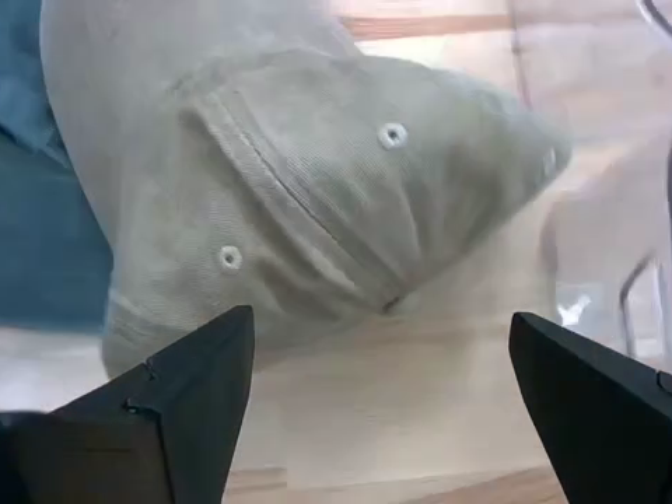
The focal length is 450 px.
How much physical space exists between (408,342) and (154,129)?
0.480 ft

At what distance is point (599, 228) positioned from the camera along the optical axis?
0.745 feet

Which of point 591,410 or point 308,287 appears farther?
point 308,287

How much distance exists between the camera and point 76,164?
22.4cm

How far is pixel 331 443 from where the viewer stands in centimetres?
22.1

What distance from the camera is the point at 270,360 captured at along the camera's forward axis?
0.224 meters

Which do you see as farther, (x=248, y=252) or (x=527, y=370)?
(x=248, y=252)

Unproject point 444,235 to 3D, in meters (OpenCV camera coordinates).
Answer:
(0.039, -0.006, 0.161)

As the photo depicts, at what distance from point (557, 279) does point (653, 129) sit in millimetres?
96

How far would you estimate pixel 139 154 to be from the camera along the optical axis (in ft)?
0.555

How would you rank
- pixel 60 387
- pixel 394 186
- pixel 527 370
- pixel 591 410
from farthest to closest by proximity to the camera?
pixel 60 387 > pixel 394 186 > pixel 527 370 > pixel 591 410

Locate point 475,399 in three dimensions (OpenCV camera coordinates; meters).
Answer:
(0.069, 0.073, 0.221)

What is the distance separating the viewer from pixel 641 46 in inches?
9.18

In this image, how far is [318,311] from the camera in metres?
0.158

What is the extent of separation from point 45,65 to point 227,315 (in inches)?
8.12

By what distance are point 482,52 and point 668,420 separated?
21.9 centimetres

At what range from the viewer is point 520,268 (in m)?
0.226
